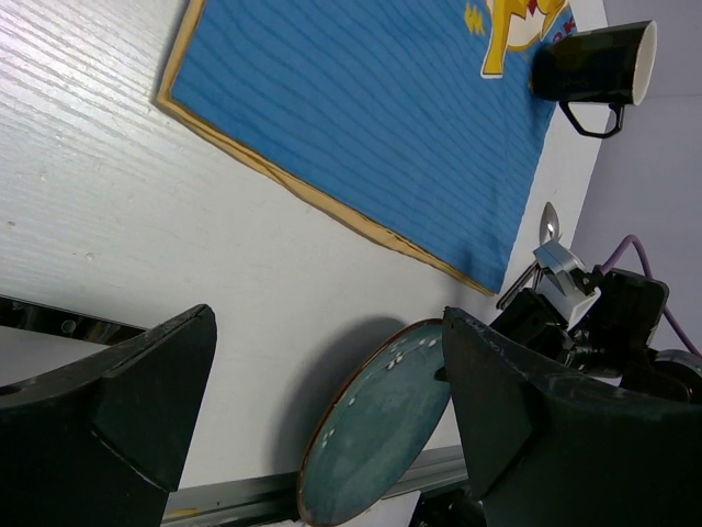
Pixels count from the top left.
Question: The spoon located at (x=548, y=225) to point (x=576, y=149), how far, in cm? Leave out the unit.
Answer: 15.0

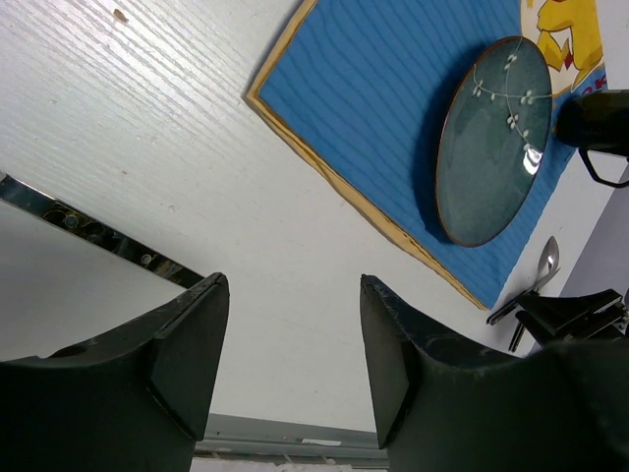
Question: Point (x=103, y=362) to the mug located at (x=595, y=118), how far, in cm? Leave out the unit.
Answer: 60.3

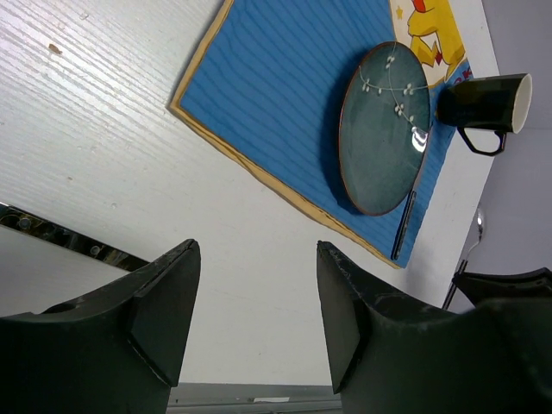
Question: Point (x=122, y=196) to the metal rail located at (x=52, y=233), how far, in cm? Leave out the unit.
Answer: 5.1

